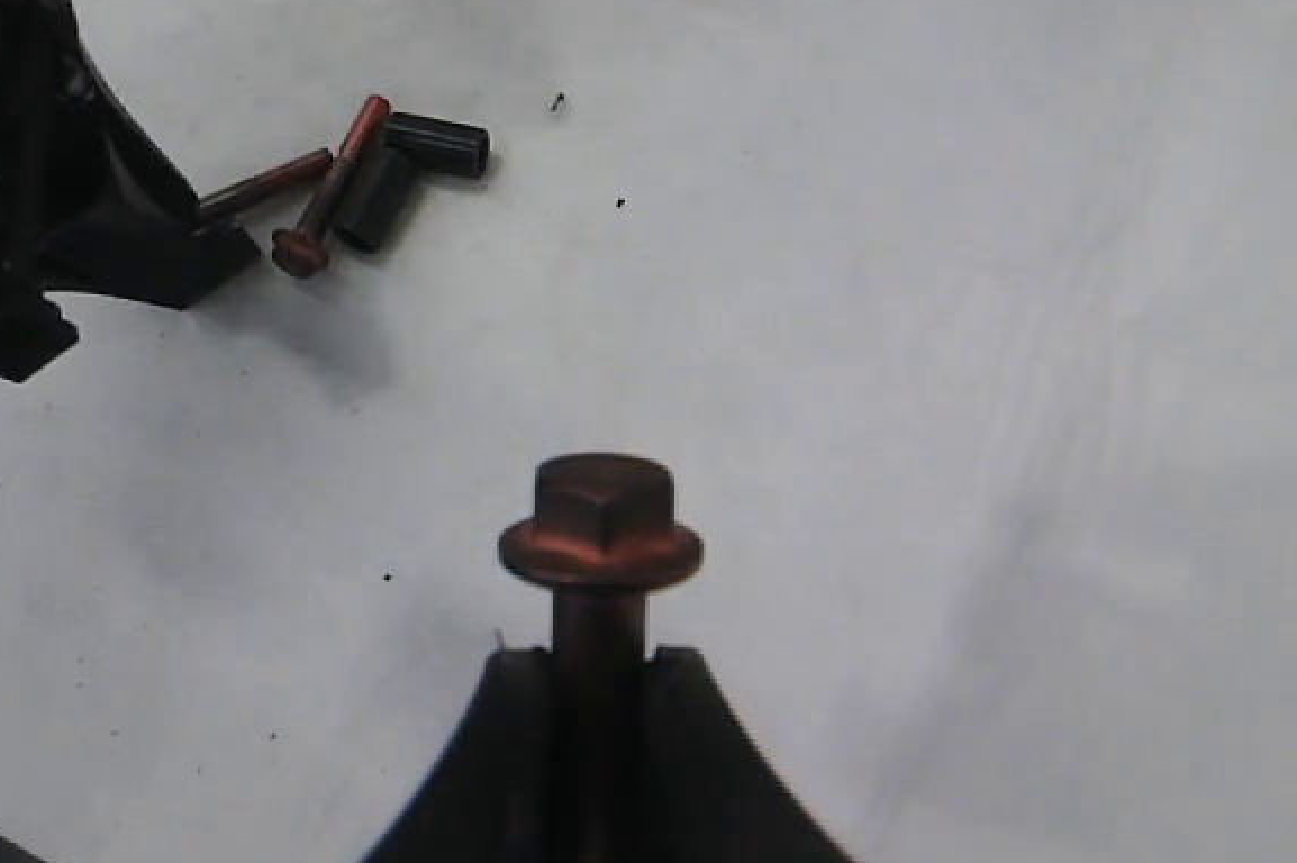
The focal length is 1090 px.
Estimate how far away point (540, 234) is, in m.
0.381
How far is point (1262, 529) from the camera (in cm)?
33.7
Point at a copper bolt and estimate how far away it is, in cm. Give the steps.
Position in the image: (300, 252)
Edge pixels: (290, 275), (355, 117)
Apparent size = √((355 - 290)² + (275 - 117)²) = 171 px
Actual size ≈ 6.1 cm
Depth = focal length · actual size / apparent size = 1090 · 6.1 / 171 = 38.9 cm
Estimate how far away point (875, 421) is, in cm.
35.5
